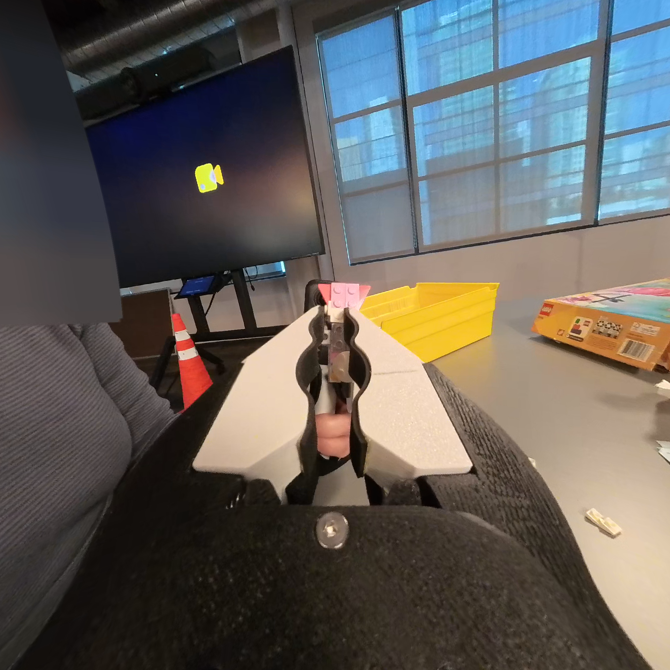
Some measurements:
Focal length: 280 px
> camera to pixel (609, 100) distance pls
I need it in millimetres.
2307
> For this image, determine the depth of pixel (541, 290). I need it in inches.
106
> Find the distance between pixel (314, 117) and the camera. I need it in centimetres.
271
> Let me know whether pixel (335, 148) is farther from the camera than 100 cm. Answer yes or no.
yes
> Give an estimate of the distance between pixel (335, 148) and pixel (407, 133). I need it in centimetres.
69
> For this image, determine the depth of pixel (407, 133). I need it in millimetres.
2651
